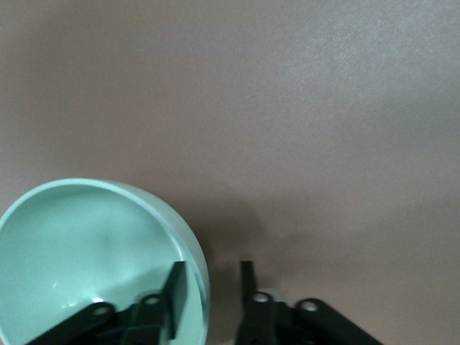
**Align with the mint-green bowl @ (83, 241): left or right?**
Left!

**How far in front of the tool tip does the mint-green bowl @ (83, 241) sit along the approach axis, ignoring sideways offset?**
2.0 centimeters more.

